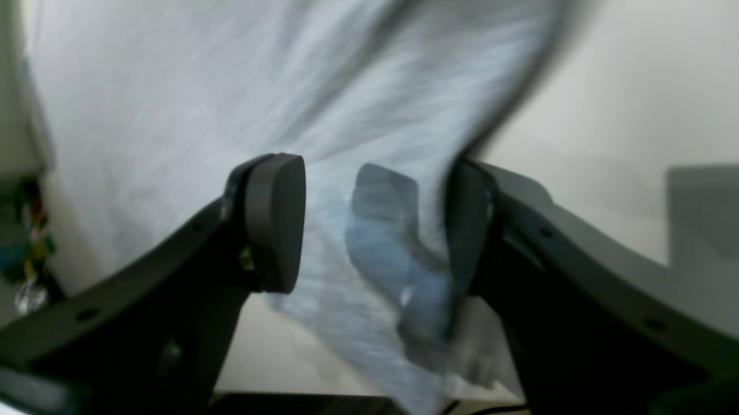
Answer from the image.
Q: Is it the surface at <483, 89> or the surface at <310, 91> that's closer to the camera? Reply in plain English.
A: The closer one is the surface at <483, 89>.
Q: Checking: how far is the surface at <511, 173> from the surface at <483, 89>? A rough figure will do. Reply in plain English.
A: Somewhere around 3cm.
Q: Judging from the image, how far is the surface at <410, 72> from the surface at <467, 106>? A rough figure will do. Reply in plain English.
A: They're about 3cm apart.
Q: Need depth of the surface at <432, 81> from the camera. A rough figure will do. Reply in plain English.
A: The surface at <432, 81> sits about 12cm away.
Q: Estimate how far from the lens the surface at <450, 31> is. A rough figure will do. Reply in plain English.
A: I'd estimate 11cm.
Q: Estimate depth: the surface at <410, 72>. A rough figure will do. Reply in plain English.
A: 12cm.
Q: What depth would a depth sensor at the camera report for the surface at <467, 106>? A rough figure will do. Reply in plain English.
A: Its depth is about 11cm.
